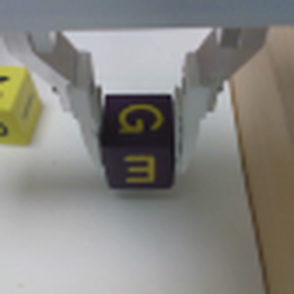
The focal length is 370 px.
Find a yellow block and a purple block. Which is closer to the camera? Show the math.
Yellow block: pixel (15, 103), depth ≈ 20.9 cm
Purple block: pixel (141, 148), depth ≈ 18.3 cm
Comparison: 18.3 < 20.9
Closer: purple block
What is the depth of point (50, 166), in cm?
22.4
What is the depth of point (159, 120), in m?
0.188
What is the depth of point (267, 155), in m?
0.188
